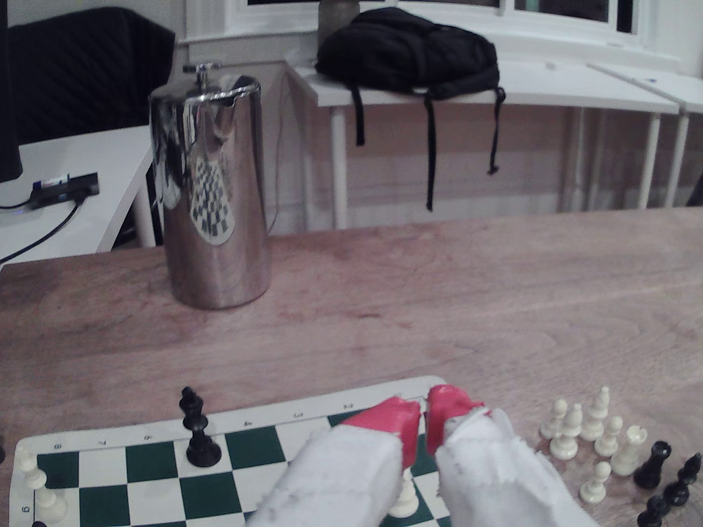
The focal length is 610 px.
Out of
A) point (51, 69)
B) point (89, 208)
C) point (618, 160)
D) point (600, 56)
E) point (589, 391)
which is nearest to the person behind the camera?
point (589, 391)

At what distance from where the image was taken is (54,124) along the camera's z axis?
4.334 feet

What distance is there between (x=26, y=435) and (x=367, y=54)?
93.4cm

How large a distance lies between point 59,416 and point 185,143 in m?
0.22

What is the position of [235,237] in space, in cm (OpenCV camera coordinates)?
(-9.2, -2.0, 47.0)

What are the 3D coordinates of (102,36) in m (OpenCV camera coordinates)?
(-0.627, -0.571, 1.278)

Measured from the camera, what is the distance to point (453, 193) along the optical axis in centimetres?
205.3

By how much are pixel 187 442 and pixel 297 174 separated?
1529mm

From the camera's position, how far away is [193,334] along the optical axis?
1.498ft

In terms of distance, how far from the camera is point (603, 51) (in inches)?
67.98

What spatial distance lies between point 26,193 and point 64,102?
0.75 m

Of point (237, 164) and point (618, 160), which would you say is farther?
point (618, 160)

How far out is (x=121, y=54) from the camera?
4.307ft

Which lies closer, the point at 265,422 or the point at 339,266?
the point at 265,422

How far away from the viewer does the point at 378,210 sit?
6.711 feet

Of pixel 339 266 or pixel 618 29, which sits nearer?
pixel 339 266

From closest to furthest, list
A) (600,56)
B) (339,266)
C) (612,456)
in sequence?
(612,456) < (339,266) < (600,56)

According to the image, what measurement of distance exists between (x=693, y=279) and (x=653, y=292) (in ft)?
0.22

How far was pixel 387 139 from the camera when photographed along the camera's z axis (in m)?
1.92

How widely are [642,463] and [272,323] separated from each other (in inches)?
11.79

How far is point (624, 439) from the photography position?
14.11 inches

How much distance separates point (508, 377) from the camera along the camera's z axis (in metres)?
0.42

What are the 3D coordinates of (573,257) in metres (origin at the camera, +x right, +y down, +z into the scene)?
(0.216, -0.007, 0.558)
